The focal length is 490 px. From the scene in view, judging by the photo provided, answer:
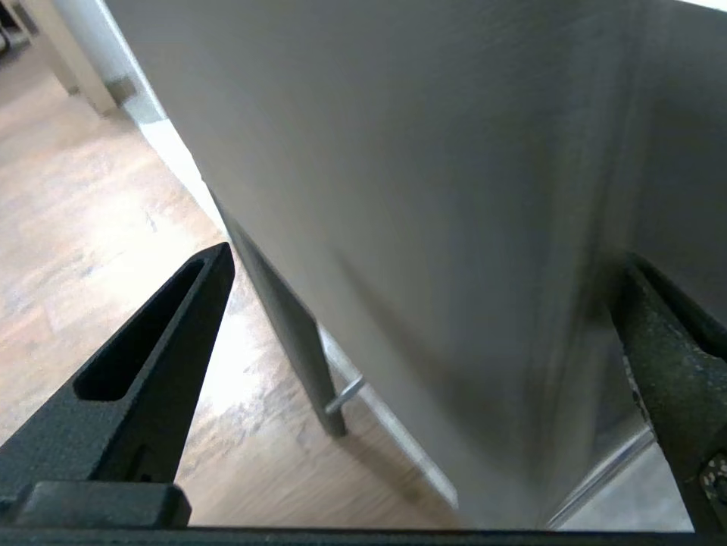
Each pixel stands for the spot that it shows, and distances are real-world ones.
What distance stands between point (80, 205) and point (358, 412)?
109.8 centimetres

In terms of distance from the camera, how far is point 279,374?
903 mm

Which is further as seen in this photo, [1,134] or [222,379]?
[1,134]

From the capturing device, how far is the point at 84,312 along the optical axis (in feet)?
3.731

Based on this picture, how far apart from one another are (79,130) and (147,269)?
905mm

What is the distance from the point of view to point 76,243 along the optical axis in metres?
1.321

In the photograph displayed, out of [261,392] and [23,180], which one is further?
[23,180]

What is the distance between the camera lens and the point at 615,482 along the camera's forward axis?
688 millimetres

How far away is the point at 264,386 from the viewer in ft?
2.926

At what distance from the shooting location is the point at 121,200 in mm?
1389

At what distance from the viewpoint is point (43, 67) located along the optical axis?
7.354 feet

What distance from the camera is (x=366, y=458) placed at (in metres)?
0.771

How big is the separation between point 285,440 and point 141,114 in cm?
135.2

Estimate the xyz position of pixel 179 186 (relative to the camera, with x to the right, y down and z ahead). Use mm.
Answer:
(-505, -238, 1356)

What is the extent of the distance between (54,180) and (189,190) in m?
0.562

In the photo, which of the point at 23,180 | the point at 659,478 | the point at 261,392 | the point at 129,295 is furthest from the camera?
the point at 23,180

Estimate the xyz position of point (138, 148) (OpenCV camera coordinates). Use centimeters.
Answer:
(-70.0, -38.9, 154.5)

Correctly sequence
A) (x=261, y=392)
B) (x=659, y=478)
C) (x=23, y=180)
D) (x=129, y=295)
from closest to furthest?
(x=659, y=478) → (x=261, y=392) → (x=129, y=295) → (x=23, y=180)

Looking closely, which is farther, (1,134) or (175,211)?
(1,134)

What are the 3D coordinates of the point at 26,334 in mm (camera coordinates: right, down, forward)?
(-778, 142, 1145)

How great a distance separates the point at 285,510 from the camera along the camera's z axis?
0.745 m

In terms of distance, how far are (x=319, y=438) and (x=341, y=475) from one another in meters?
0.074

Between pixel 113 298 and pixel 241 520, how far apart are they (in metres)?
0.633
